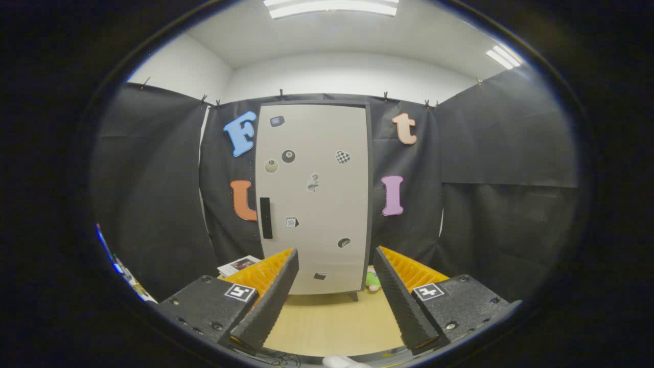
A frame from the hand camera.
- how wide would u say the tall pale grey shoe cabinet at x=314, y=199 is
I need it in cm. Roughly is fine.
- 37 centimetres
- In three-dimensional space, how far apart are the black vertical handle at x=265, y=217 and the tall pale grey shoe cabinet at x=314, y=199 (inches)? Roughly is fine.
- 7 inches
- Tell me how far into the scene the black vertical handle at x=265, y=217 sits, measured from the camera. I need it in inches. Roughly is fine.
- 19 inches
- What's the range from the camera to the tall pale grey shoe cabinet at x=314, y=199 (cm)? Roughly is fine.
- 52 centimetres
